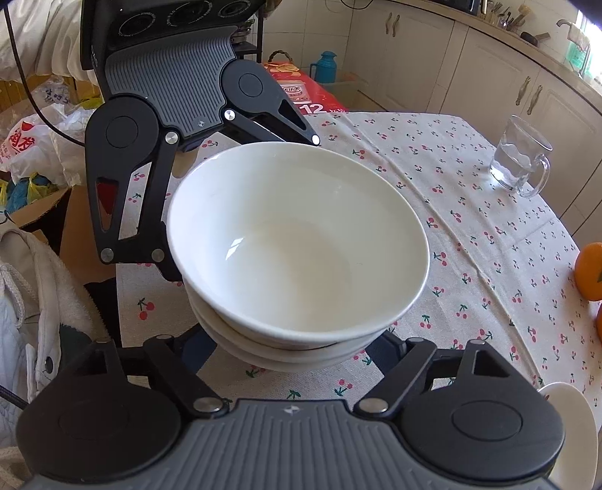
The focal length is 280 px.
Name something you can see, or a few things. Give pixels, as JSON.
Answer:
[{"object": "clear glass mug", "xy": [520, 158]}]

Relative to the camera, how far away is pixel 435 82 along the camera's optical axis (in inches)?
40.03

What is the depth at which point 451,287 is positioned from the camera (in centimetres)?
21.0

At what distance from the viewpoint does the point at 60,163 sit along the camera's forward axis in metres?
0.520

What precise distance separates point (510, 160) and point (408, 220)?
0.326 metres

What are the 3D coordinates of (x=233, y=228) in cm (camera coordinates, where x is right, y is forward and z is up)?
(-2.8, 13.2, 1.5)

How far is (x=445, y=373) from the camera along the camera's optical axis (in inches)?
3.18

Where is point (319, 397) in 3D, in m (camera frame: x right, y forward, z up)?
(0.017, 0.156, -0.084)

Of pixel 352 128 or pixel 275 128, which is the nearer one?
pixel 275 128

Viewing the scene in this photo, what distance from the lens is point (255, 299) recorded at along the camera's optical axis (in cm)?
12.2

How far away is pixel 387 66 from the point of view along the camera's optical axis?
1.242 m

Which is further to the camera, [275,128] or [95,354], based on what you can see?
[275,128]

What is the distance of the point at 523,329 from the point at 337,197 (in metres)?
0.224

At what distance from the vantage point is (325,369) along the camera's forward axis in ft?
0.546

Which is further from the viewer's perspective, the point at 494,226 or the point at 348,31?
the point at 348,31

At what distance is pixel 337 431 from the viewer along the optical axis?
0.048m

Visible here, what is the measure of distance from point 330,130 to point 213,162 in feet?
0.841

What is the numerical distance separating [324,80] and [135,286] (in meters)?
1.625
